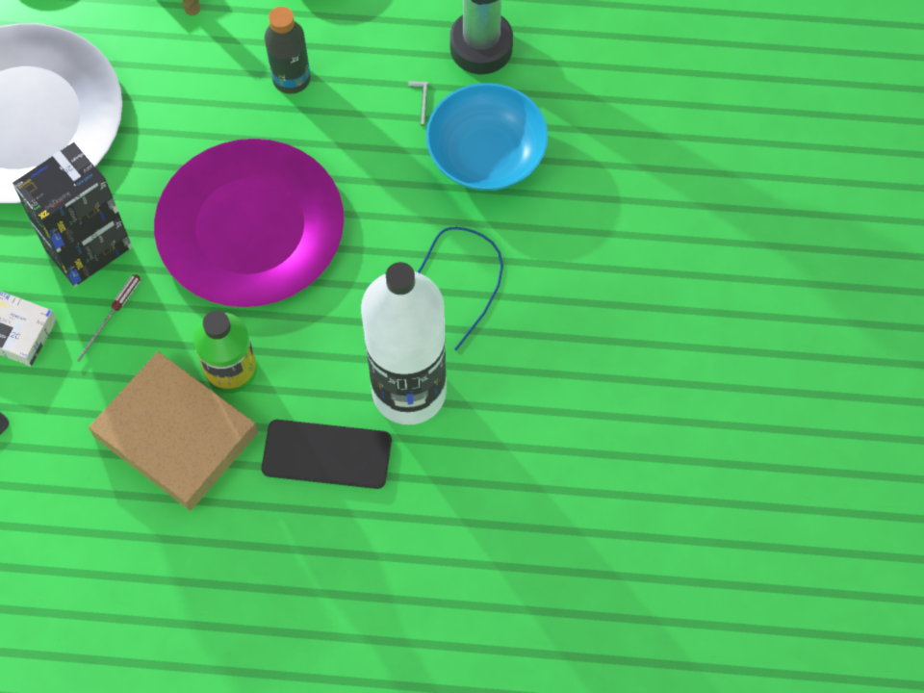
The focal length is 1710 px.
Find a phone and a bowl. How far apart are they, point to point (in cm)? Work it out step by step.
Phone: pixel (326, 453), depth ≈ 198.6 cm
Bowl: pixel (486, 137), depth ≈ 216.0 cm
Gap in the image plane ≈ 43.2 cm
Depth gap = 216.0 - 198.6 = 17.4 cm
Total distance = sqrt(gap in the image plane^2 + depth gap^2) = sqrt(43.2^2 + 17.4^2) = 46.6 cm
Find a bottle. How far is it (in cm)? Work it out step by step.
Location: (225, 351)
Edge pixels: (199, 360), (250, 343)
Apparent span = sqrt((250 - 199)^2 + (360 - 343)^2) = 54 px
Actual span ≈ 6.1 cm
Depth = focal length * actual span / apparent span = 1710 * 6.1 / 54 = 193.2 cm
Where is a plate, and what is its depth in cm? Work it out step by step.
Location: (248, 222)
Edge pixels: (154, 222), (343, 222)
Apparent span = 343 - 154 = 189 px
Actual span ≈ 23.2 cm
Depth = focal length * actual span / apparent span = 1710 * 23.2 / 189 = 209.9 cm
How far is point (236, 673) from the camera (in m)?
1.892
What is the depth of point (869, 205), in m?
2.125
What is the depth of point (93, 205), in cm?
197.0
